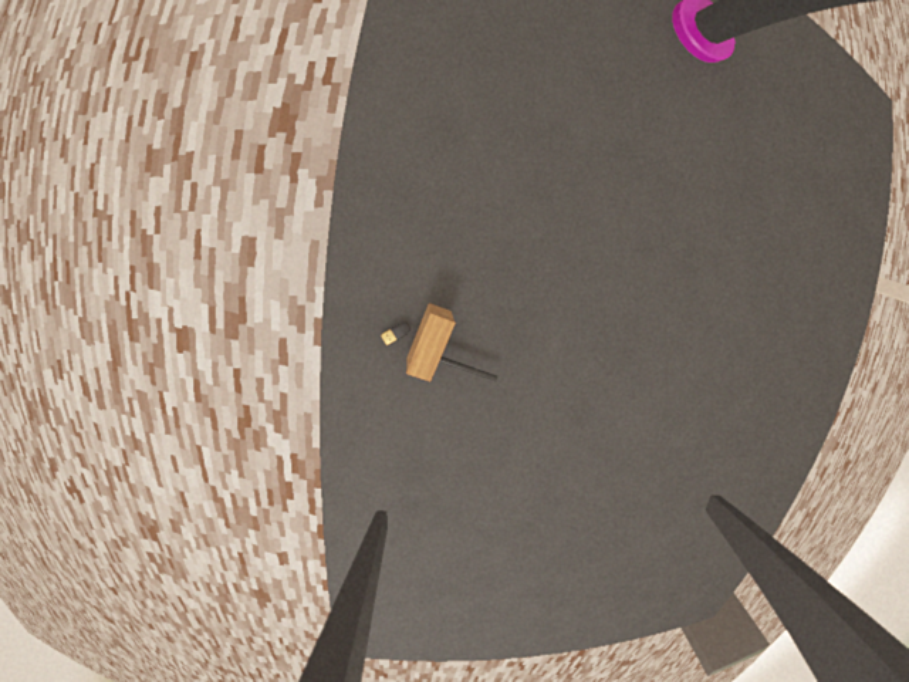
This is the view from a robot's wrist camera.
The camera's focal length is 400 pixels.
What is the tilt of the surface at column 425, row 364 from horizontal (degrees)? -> 0
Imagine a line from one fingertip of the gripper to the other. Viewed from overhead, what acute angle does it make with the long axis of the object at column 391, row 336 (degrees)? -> 30
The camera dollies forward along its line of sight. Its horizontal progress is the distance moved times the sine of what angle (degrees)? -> 19
